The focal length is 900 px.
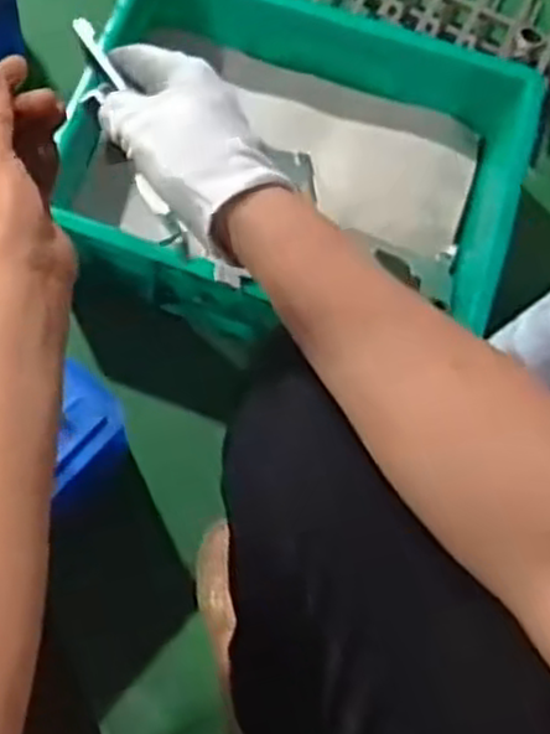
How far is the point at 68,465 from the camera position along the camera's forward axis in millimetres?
691

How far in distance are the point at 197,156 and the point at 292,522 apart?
0.190 meters

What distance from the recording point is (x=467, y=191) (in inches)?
35.42

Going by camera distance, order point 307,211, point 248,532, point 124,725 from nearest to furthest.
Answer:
point 307,211 < point 248,532 < point 124,725

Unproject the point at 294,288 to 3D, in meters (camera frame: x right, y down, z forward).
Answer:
(0.008, -0.038, 0.427)

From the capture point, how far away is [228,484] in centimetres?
52.3

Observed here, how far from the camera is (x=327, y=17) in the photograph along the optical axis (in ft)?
2.804

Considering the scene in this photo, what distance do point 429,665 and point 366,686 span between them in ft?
0.139

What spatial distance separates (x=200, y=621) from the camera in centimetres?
83.0

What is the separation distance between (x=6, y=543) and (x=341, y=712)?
19.4 centimetres

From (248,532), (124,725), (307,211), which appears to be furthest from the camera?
(124,725)

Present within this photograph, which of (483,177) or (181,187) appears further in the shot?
(483,177)

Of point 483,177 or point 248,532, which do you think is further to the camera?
point 483,177

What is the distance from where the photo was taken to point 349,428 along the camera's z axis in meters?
0.444

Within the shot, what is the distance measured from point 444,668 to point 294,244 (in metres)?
0.194

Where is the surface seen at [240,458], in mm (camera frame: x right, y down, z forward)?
(-21, 48, 510)

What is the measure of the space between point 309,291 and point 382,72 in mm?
571

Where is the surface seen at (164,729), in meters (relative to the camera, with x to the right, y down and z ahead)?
(-0.101, 0.311, 0.824)

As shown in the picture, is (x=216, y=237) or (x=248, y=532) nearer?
(x=216, y=237)

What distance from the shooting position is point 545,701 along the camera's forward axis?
400 mm

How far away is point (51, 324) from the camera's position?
42.0cm

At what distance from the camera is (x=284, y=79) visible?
903 mm

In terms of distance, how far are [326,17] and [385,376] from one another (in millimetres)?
557
